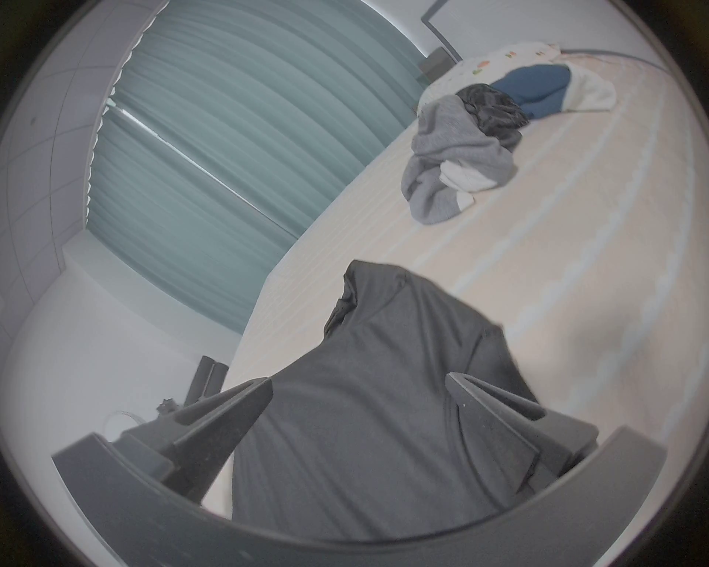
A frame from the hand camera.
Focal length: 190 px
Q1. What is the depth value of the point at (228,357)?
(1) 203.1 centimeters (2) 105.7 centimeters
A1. (1)

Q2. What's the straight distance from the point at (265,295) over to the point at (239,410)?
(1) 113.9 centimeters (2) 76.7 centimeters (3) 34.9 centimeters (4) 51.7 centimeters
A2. (1)

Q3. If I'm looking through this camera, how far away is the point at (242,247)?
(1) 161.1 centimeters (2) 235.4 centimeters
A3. (1)

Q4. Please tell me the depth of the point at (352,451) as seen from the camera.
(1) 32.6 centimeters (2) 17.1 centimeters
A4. (2)

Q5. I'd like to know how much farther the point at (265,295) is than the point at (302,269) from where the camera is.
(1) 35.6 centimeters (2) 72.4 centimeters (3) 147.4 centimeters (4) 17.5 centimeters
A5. (1)

